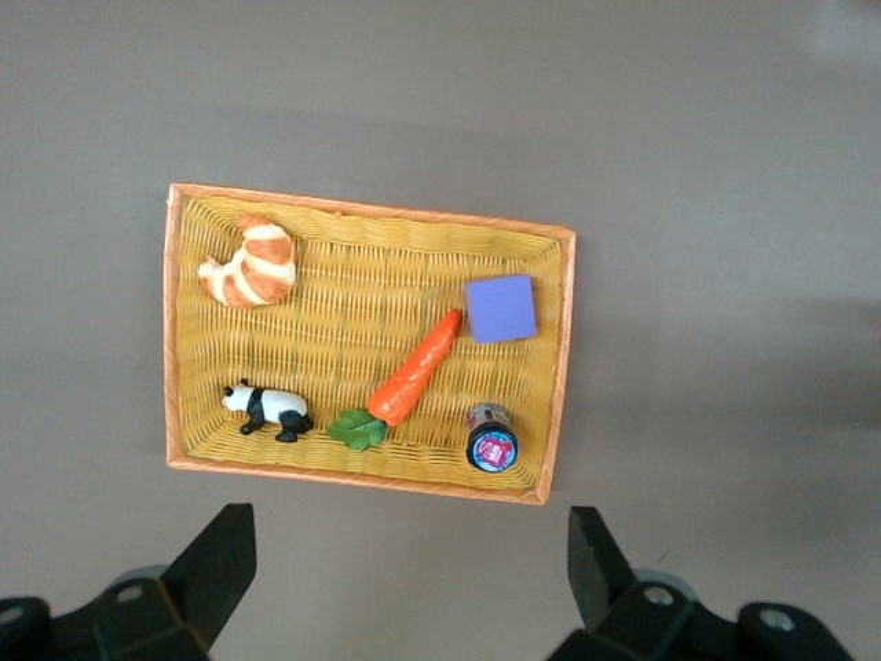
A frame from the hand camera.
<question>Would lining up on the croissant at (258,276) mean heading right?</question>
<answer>No.</answer>
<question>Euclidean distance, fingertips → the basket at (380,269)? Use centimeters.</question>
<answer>About 43.7 centimeters.</answer>
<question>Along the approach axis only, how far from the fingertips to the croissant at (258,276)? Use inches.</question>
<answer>About 14.5 inches.</answer>
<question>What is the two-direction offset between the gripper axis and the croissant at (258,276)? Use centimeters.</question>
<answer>Left: 17.4 centimeters, up: 9.0 centimeters.</answer>
